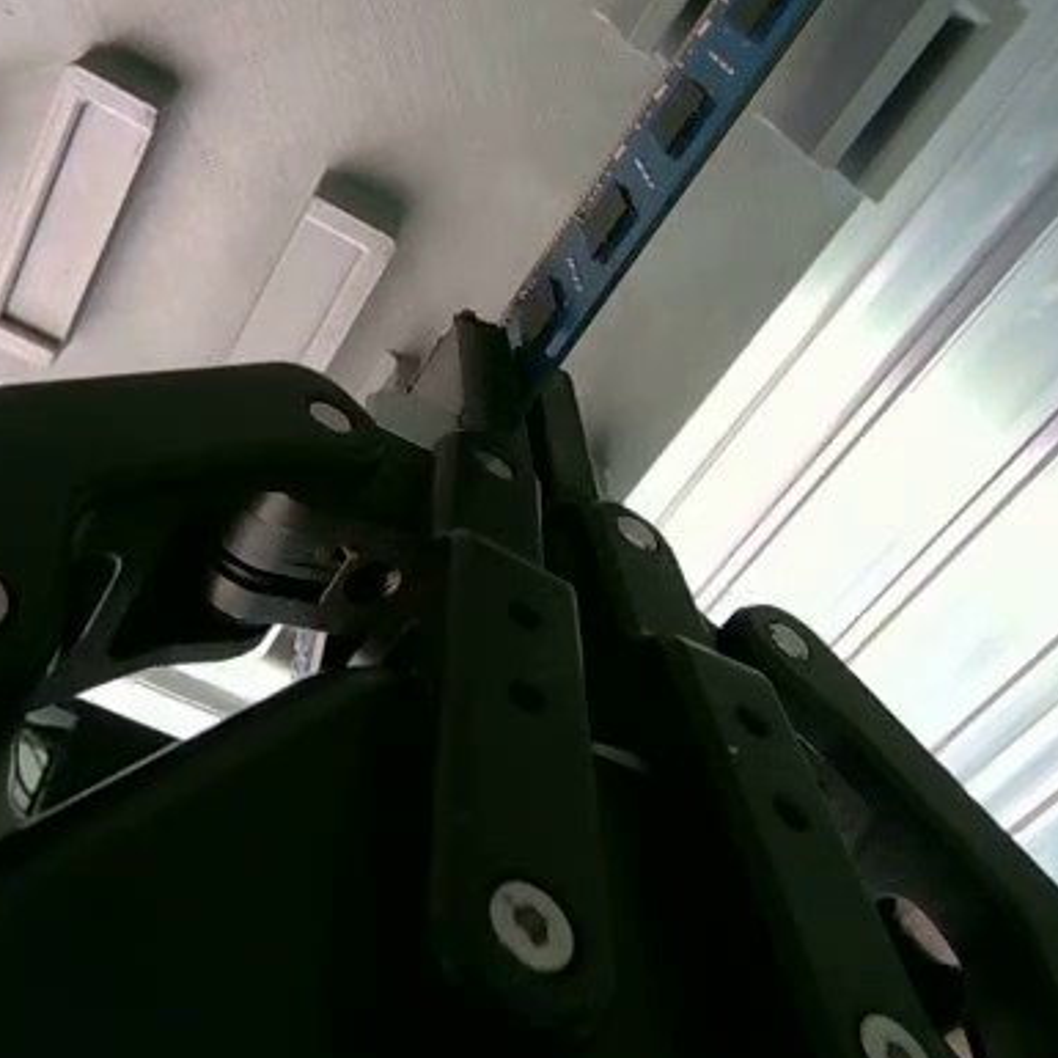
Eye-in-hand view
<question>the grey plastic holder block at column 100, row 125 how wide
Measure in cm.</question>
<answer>The grey plastic holder block at column 100, row 125: about 1.7 cm.</answer>
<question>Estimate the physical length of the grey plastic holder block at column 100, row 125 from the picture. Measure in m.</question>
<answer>Best guess, 0.060 m.</answer>
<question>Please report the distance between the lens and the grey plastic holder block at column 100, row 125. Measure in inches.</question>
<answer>Somewhere near 7.5 in.</answer>
